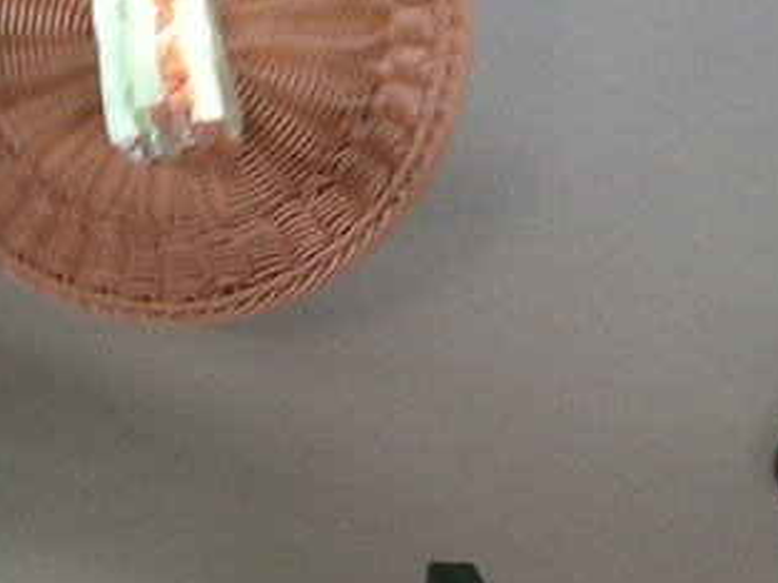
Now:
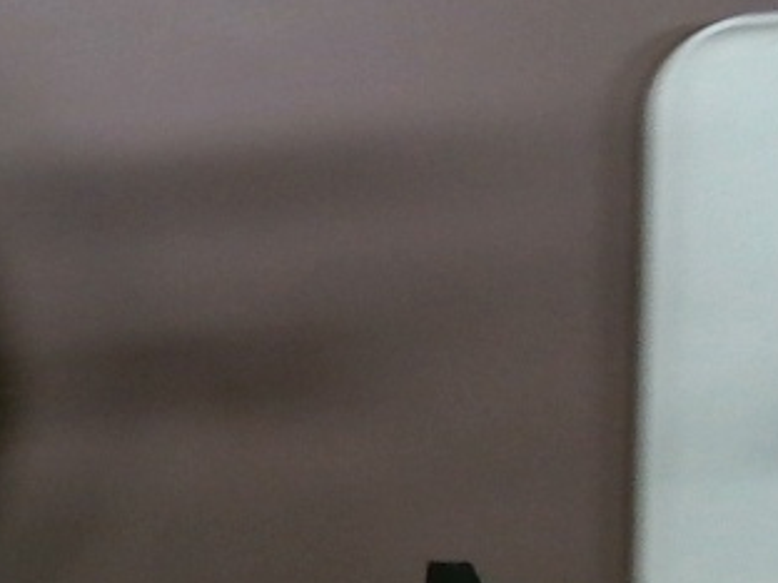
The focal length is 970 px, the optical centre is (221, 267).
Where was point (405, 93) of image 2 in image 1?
out of view
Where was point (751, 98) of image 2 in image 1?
out of view
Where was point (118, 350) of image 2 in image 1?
[517, 160]
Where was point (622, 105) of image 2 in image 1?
out of view
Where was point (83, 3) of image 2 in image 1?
out of view
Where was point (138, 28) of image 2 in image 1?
out of view
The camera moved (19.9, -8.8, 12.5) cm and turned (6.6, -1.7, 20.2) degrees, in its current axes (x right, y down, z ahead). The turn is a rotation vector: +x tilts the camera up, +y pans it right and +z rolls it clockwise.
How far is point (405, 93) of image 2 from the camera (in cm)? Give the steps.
Match in image 1: out of view, so can't triangulate
Depth ≈ 37.5 cm
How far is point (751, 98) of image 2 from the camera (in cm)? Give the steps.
Match in image 1: out of view, so can't triangulate
Depth ≈ 37.5 cm
